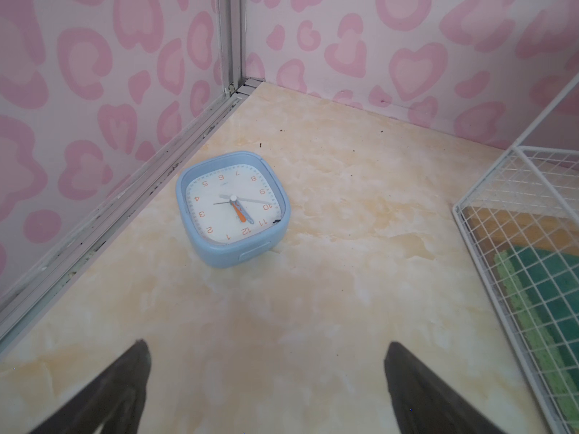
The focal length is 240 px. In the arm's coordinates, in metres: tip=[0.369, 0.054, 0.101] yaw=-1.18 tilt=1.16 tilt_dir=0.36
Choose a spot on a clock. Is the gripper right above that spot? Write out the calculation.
Clock: pixel (234, 207)
Spot straight below the gripper: (258, 386)
Offset right in the picture ≈ -0.025 m
Offset up in the picture ≈ 0.116 m
Picture right, in the arm's axes = (cos(yaw), sin(yaw)) = (cos(-1.18), sin(-1.18)) = (0.381, -0.925)
Picture up, in the arm's axes = (-sin(yaw), cos(yaw)) = (0.925, 0.381)
Move = offset right × picture right + offset up × picture up = -0.025 × (0.381, -0.925) + 0.116 × (0.925, 0.381) = (0.098, 0.067) m
Target = tip + move = (0.369, 0.054) + (0.098, 0.067) = (0.467, 0.121) m
Distance to move = √(0.098² + 0.067²) = 0.119 m
Lined up (within 0.02 m)? 0.119 ≥ 0.02, so no
